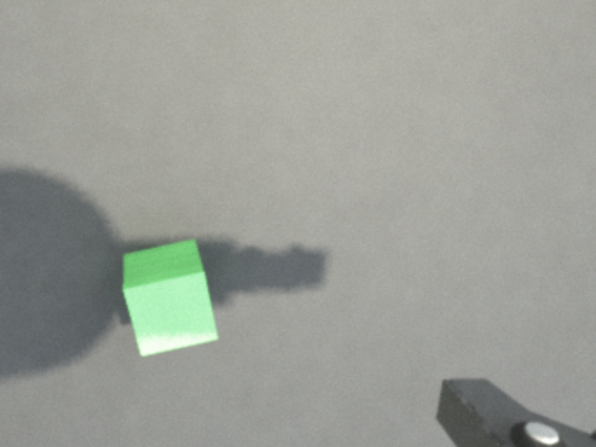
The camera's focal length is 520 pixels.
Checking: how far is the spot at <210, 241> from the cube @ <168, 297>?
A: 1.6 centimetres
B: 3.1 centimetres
B
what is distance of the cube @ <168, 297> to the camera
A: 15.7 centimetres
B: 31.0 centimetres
A
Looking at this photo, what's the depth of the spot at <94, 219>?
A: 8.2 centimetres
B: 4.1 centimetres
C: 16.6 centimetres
C
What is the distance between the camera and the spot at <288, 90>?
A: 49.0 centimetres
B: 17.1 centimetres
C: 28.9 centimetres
B
